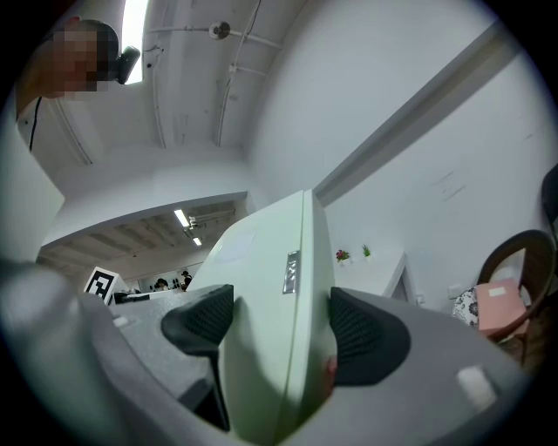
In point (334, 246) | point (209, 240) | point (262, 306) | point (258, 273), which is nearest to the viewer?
point (262, 306)

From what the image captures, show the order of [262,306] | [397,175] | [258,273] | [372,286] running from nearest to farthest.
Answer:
[262,306] → [258,273] → [397,175] → [372,286]

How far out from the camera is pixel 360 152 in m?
0.784

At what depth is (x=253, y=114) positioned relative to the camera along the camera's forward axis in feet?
5.767

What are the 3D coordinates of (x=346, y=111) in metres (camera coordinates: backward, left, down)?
(-0.683, -0.457, -0.758)

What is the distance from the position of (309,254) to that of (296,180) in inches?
50.54

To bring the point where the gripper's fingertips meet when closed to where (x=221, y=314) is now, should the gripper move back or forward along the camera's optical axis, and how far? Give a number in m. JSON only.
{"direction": "back", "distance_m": 0.033}

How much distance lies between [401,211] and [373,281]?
0.625 m

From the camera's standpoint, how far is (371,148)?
0.764 meters

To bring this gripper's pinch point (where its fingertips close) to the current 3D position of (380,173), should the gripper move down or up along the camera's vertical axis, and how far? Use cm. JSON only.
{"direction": "up", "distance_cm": 39.4}

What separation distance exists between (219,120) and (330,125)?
1.838 meters

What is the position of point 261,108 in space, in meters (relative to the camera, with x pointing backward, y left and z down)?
(-1.533, 0.265, -1.625)

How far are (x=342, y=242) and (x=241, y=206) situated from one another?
9.318 feet

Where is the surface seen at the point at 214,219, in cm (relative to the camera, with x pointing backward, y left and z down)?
(-409.6, 213.8, -9.1)

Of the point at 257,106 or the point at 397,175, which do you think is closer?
the point at 397,175

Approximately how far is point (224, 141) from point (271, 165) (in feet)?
4.035

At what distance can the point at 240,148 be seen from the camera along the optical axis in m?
2.337

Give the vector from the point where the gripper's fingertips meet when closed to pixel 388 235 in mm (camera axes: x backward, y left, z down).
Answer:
(-693, -800, 48)

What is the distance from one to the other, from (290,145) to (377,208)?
1.004 meters

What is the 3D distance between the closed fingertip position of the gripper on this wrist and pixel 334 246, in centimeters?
129.8

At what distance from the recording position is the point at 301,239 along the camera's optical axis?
11.0cm

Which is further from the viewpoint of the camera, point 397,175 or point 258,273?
point 397,175

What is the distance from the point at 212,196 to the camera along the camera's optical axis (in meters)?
1.757

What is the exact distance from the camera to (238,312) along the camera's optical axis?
9.0cm

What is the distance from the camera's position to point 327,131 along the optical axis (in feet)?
2.825

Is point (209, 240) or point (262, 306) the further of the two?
point (209, 240)

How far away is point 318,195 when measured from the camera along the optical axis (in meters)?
1.320
